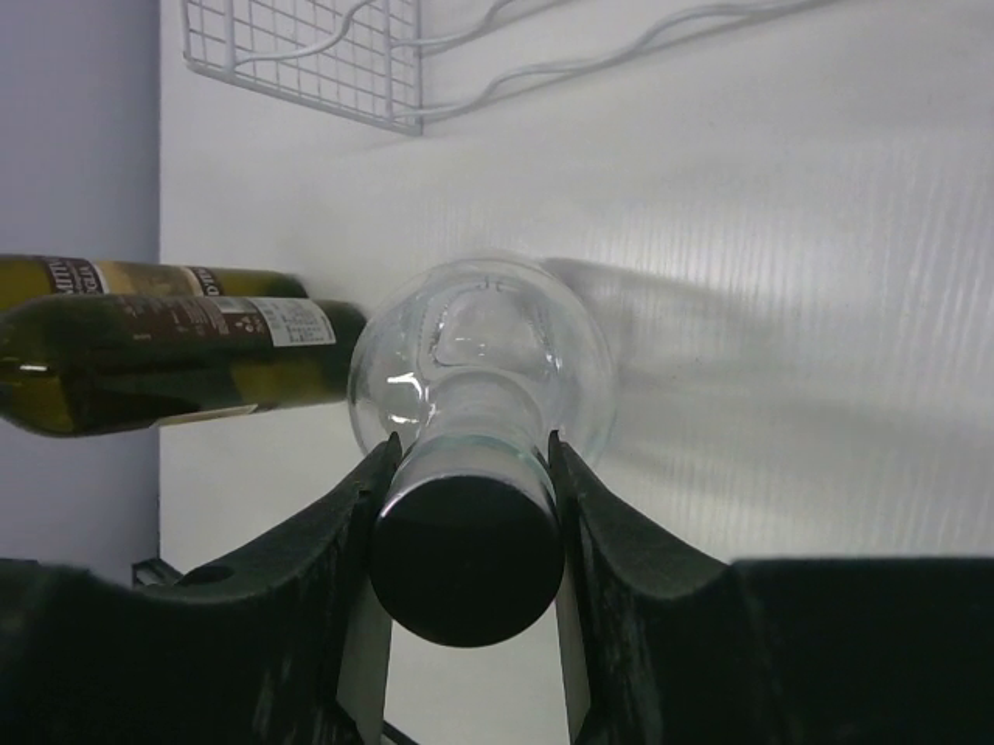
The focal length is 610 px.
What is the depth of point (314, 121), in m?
0.45
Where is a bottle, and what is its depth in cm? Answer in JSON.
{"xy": [90, 363], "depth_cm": 28.8}
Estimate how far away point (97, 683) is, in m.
0.04
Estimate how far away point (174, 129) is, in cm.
58.7
